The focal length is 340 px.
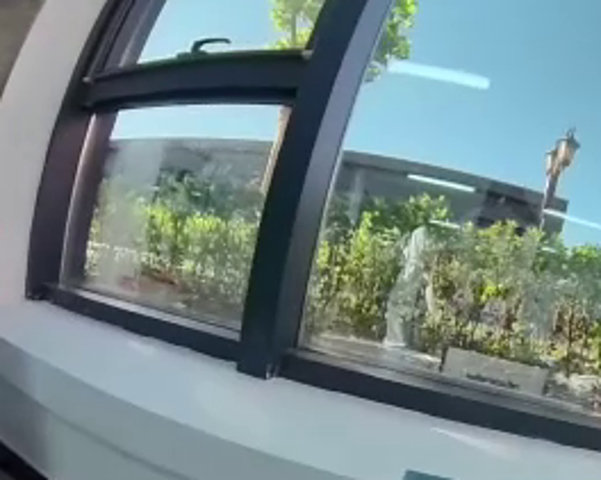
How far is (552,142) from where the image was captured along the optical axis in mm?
657

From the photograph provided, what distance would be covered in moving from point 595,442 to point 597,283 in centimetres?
36.3

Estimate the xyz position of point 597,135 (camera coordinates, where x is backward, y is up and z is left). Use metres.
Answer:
(-0.615, 0.298, -0.618)

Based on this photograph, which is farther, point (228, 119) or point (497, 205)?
point (228, 119)

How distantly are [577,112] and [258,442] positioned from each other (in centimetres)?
91.5

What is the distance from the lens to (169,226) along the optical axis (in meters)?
1.032

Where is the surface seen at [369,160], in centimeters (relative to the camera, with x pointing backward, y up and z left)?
(-82.3, 18.5, -14.8)

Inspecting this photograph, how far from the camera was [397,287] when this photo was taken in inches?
29.52

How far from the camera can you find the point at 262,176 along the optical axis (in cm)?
91.8

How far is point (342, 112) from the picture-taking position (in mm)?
804

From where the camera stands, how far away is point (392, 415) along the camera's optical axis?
0.576m

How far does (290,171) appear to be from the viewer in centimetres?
74.9

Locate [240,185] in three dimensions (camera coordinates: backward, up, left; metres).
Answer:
(-0.945, 0.134, 0.149)

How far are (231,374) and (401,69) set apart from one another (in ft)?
2.549

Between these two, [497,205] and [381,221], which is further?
[381,221]

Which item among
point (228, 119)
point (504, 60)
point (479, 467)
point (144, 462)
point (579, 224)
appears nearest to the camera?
point (479, 467)

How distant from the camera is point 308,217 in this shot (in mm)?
774

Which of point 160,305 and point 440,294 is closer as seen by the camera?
point 440,294

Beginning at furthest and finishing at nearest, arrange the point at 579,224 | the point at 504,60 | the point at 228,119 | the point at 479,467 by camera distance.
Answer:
1. the point at 228,119
2. the point at 504,60
3. the point at 579,224
4. the point at 479,467

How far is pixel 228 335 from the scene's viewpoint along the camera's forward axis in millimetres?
811

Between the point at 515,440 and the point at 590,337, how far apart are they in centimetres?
30.4

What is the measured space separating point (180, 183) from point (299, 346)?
559mm

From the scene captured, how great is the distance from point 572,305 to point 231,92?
974mm
